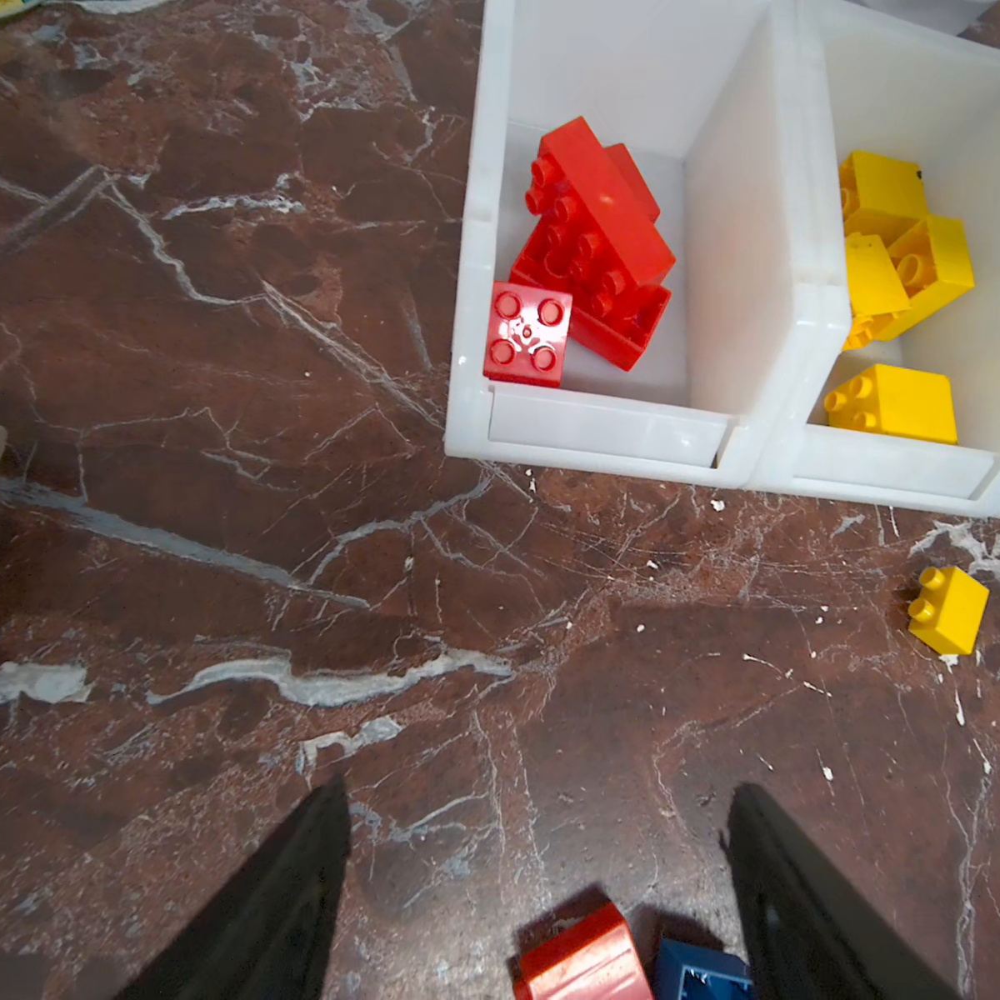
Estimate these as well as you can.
In standard pixel coordinates, does the red plastic studded brick at (526, 345) have a smaller x-coordinate than the yellow lego at (948, 609)?
1: no
2: yes
=> 2
To protect a centred gripper from the yellow lego at (948, 609), on which side should a bumper pad go, right or left?
1: left
2: right
=> 2
Reading the picture as a north-up map, is the red plastic studded brick at (526, 345) further south than the yellow lego at (948, 609)?
1: yes
2: no
=> 2
